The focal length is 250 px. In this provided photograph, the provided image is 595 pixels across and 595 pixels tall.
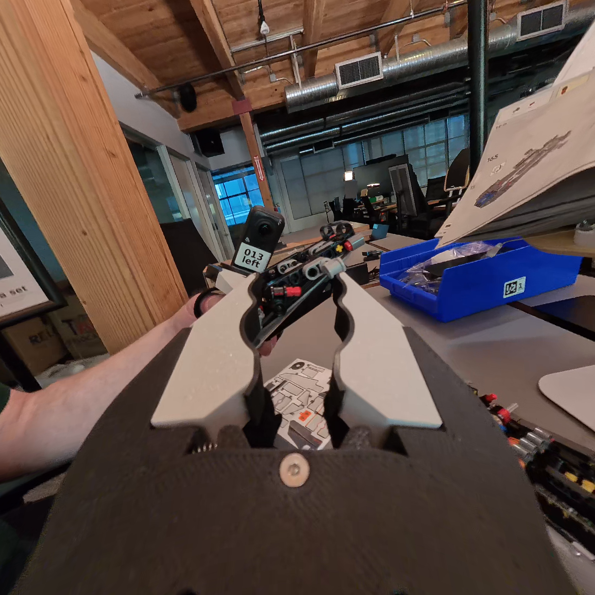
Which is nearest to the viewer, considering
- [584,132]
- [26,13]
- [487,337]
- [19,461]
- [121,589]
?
[121,589]

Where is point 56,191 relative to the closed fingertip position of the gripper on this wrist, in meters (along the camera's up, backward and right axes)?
(0.204, -0.363, -0.498)

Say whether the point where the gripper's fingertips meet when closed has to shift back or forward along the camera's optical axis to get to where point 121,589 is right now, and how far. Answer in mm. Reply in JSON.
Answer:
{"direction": "back", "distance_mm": 116}

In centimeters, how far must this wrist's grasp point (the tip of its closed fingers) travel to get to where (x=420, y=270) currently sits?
46.8

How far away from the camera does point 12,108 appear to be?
46.8 cm

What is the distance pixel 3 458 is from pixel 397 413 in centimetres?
43.8

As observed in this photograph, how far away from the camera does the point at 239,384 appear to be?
7.1 centimetres

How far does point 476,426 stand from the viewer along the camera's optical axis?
61mm

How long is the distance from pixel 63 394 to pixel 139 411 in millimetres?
352

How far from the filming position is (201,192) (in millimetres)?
4886

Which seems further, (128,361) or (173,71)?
(173,71)

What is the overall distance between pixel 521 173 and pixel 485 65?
31.22 inches

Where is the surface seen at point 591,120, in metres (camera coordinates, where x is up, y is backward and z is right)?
(0.149, -0.210, 0.247)

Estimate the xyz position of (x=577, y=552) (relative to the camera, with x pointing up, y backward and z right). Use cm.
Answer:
(-12.9, -12.6, 14.1)

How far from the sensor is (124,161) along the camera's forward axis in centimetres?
60.6

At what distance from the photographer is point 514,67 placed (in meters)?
4.783

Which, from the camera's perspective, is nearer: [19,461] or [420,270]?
[19,461]

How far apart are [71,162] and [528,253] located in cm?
85.6

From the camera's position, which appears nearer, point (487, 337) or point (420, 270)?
point (487, 337)

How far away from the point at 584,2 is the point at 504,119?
702.5 centimetres

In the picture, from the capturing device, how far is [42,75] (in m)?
0.452

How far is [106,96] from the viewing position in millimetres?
593

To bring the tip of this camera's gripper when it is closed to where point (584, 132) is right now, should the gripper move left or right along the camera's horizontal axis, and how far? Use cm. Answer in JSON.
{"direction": "right", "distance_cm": 23.4}

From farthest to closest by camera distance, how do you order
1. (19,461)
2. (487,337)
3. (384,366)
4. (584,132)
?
1. (487,337)
2. (19,461)
3. (584,132)
4. (384,366)

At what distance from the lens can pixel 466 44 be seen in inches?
148.42

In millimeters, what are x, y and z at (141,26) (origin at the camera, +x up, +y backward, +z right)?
(3174, -2920, -1822)

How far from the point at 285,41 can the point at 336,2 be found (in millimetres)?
857
